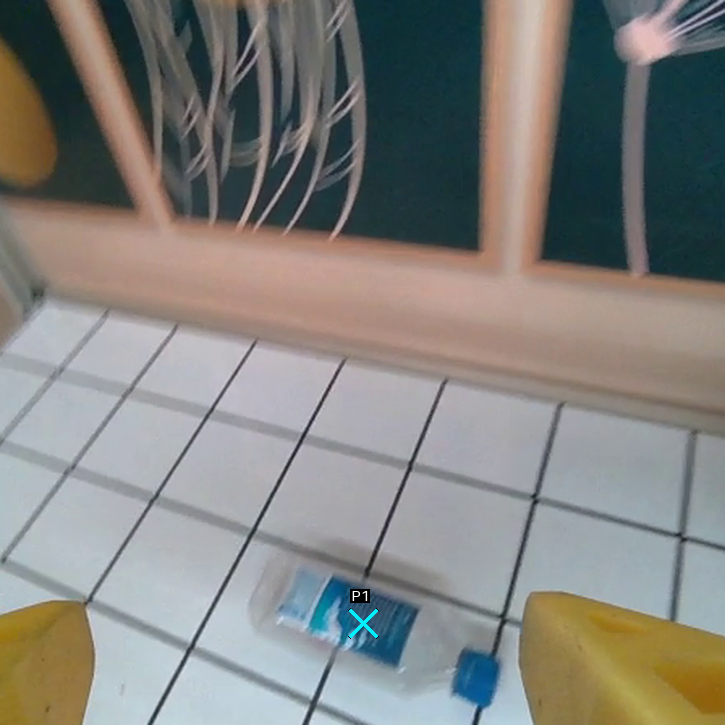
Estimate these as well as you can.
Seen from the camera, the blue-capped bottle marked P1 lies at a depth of 397 mm.
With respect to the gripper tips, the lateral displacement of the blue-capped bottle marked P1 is 43 mm right.
